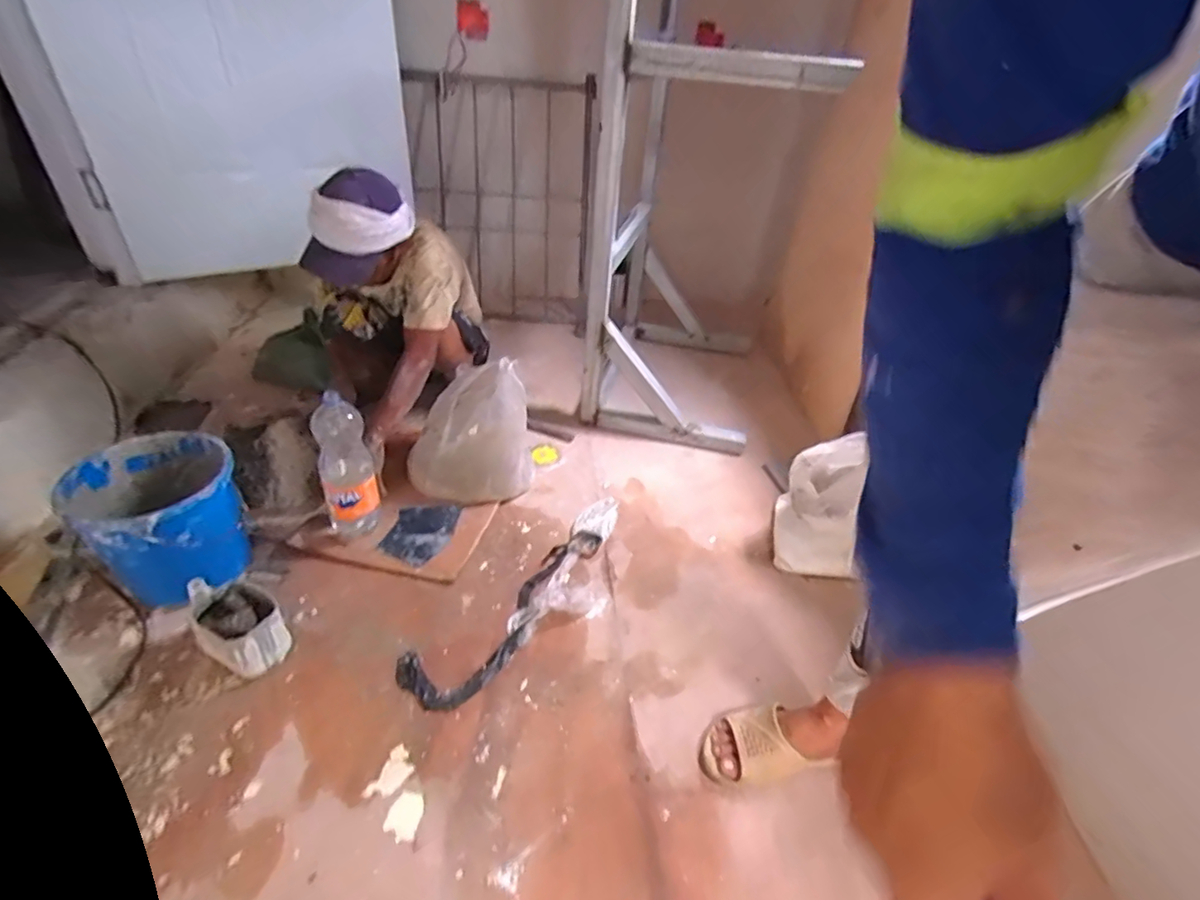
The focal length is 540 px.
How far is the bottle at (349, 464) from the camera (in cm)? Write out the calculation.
Opposite edges: (333, 390), (359, 535)
Actual size ≈ 30.6 cm
Size in the image = sqrt((359 - 333)^2 + (535 - 390)^2) = 147 px
Depth = focal length * actual size / size in the image = 540 * 30.6 / 147 = 112.4 cm
